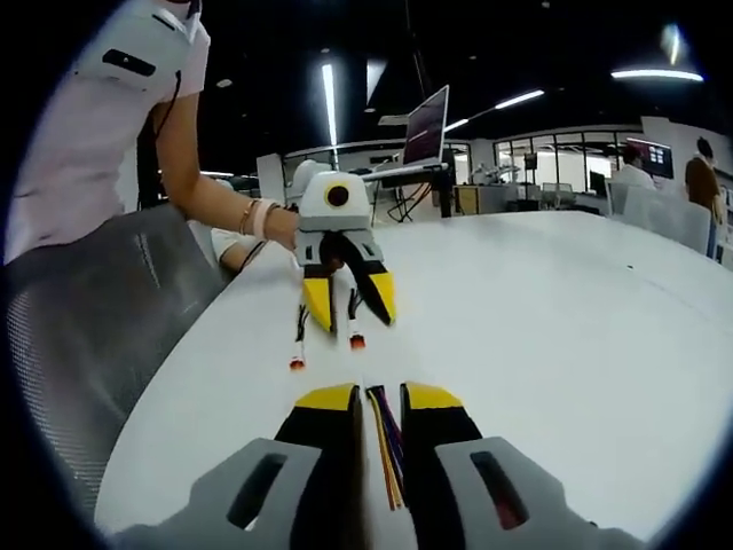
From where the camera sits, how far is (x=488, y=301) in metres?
0.203

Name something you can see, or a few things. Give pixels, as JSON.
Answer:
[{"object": "cable", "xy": [297, 363]}]

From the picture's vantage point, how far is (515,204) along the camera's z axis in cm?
427.0

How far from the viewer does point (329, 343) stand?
179 millimetres

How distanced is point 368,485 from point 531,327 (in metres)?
0.156

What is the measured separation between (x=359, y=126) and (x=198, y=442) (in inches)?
235.64

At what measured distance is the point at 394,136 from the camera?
5.121 metres

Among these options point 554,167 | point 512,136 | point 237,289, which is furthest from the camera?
point 512,136

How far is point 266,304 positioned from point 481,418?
0.244 meters

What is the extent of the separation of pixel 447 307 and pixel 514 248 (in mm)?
224

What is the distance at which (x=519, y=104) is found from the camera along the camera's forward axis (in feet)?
10.814

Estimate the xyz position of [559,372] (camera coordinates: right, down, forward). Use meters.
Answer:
(0.113, 0.056, 0.107)

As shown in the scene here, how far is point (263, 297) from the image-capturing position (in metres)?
0.279

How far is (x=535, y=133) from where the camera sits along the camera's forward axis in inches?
165.67

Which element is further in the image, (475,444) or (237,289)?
(237,289)

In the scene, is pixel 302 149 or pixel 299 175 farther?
pixel 302 149

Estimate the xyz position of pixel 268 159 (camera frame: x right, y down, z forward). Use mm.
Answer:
(-2538, -2913, 4936)

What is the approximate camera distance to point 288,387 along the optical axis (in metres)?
0.135
